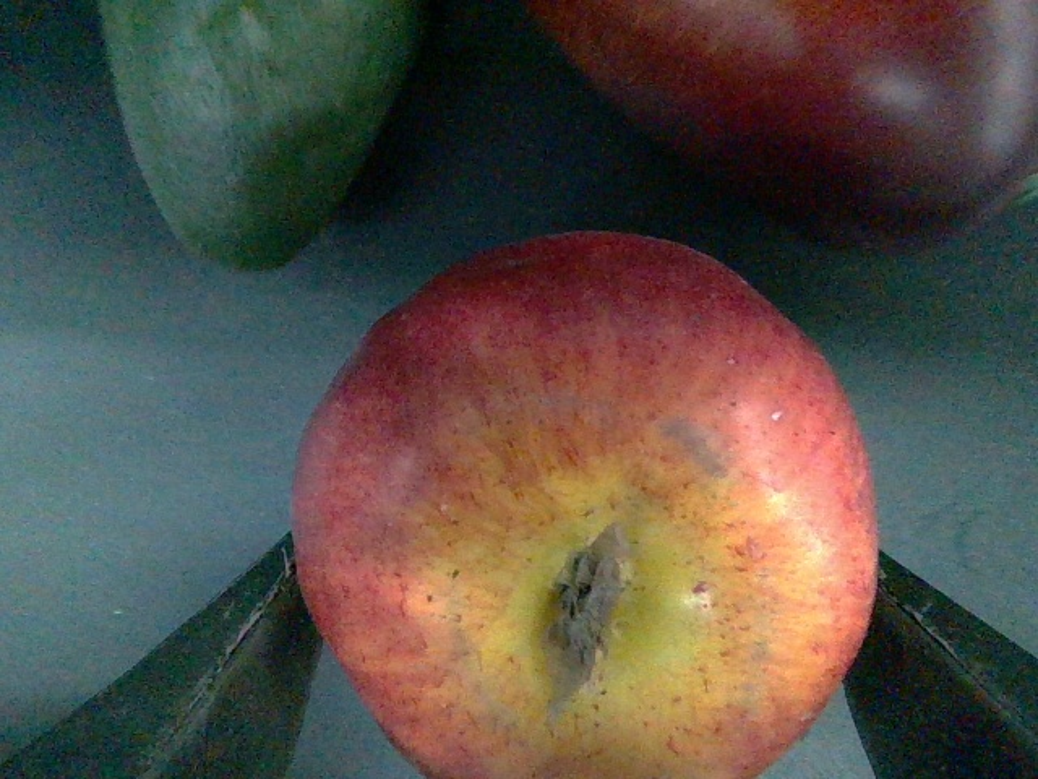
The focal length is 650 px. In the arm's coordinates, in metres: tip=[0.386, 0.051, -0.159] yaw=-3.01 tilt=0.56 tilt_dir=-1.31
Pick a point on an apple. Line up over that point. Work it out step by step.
Apple: at (586, 520)
Going straight down, the gripper lands at: (570, 542)
Error right in the picture ≈ 0.001 m
Error up in the picture ≈ 0.010 m
Picture right, in the arm's axes = (cos(yaw), sin(yaw)) = (cos(-3.01), sin(-3.01)) = (-0.991, -0.131)
Picture up, in the arm's axes = (-sin(yaw), cos(yaw)) = (0.131, -0.991)
Move = error right × picture right + error up × picture up = 0.001 × (-0.991, -0.131) + 0.010 × (0.131, -0.991) = (0.000, -0.010) m
Goal = tip + move = (0.386, 0.051) + (0.000, -0.010) = (0.386, 0.041) m
Length of the move = √(0.000² + (-0.010)²) = 0.010 m
Lined up to begin with (within 0.02 m)? 0.010 < 0.02, so yes
